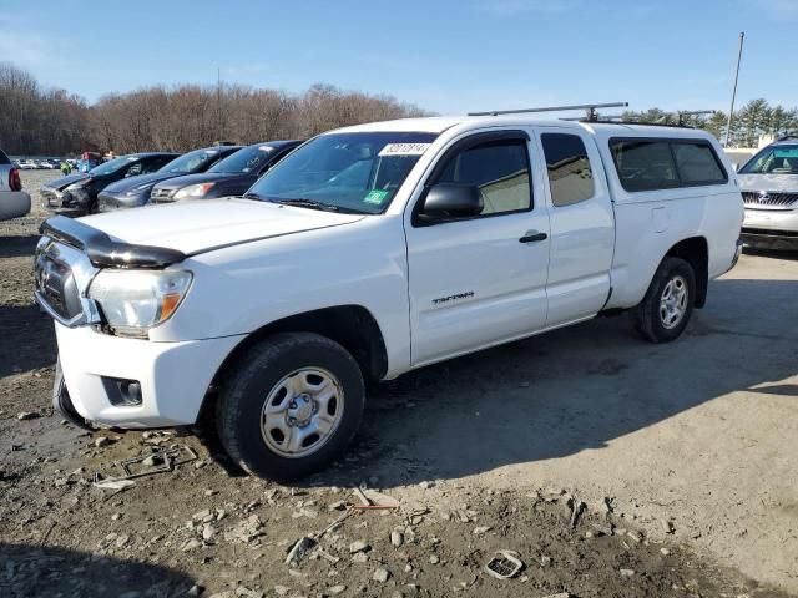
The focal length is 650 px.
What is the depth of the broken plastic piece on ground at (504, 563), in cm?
274.6
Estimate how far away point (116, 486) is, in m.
3.336
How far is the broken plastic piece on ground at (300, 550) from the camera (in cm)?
281.1
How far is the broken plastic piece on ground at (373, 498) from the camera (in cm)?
321.5
